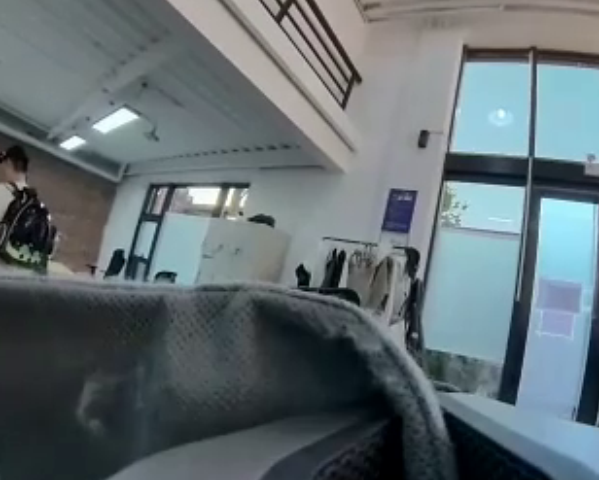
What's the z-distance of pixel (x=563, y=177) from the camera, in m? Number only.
2.14
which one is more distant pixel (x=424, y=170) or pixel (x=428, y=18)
pixel (x=428, y=18)
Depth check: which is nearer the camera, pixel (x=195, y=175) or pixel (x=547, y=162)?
pixel (x=547, y=162)
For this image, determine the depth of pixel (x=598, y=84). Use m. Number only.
2.07
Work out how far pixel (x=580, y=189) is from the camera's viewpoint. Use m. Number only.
2.02
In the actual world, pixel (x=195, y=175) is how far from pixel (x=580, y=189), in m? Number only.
5.43
